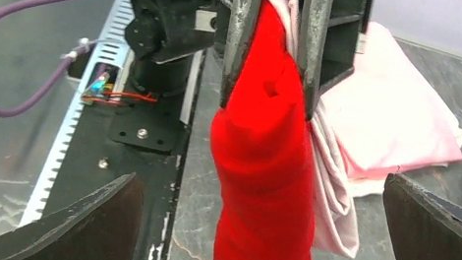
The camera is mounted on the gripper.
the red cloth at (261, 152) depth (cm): 10.9
